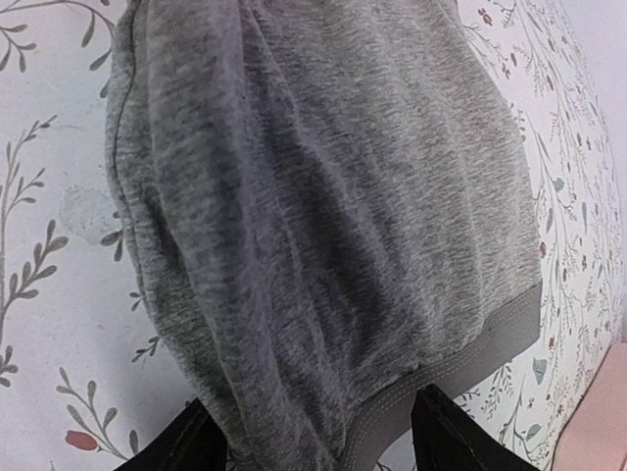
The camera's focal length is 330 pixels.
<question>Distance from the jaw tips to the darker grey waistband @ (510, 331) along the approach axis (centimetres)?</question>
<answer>5.0 cm.</answer>
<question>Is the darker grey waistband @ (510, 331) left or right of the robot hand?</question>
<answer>Right.</answer>
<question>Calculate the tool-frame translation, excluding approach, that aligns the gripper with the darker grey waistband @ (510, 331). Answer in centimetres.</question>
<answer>Right: 10.1 cm, down: 2.2 cm.</answer>
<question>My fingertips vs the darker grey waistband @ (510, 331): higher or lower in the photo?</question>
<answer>Lower.</answer>
